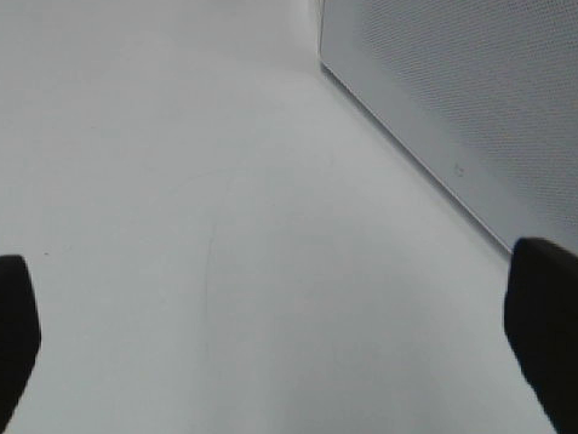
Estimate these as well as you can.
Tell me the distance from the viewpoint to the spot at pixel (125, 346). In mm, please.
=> About 381 mm
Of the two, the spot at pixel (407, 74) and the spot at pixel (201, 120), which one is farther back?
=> The spot at pixel (201, 120)
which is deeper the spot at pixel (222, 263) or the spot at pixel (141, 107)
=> The spot at pixel (141, 107)
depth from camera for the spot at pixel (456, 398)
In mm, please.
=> About 363 mm
